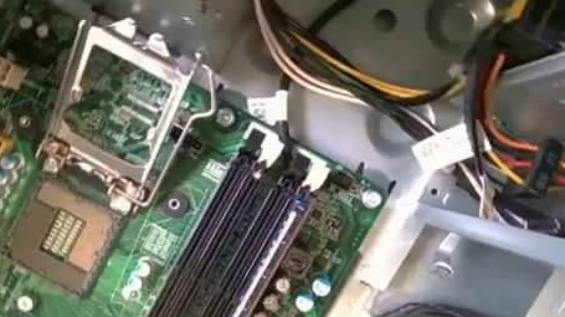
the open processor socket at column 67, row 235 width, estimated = 0.040 meters.
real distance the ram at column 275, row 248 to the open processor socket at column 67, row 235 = 0.092 meters.
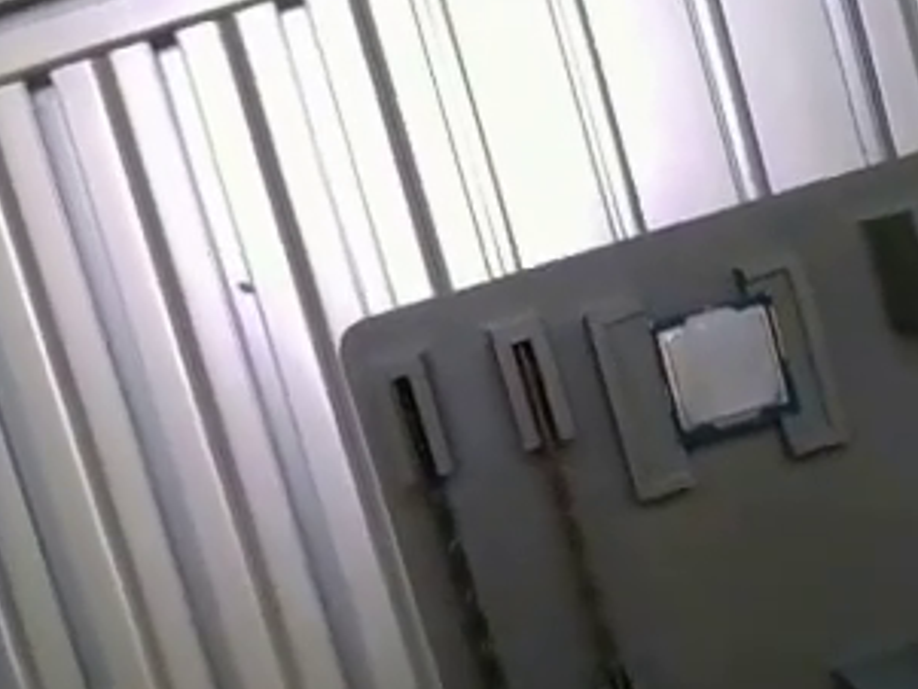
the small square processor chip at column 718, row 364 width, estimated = 0.034 meters.
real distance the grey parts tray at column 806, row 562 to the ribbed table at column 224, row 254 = 0.200 meters.
